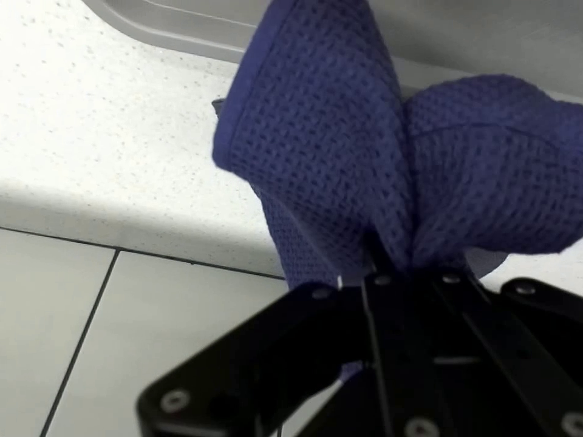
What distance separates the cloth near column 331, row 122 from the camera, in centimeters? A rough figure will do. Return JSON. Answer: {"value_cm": 14}
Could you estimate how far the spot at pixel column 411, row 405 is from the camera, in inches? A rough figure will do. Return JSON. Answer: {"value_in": 3}
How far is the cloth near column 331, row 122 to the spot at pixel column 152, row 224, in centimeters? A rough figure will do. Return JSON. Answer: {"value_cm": 37}
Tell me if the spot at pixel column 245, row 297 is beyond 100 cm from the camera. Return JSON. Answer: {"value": false}
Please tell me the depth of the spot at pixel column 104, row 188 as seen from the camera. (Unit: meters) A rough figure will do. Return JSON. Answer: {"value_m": 0.43}
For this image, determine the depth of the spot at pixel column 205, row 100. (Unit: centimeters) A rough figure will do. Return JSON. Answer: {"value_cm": 34}
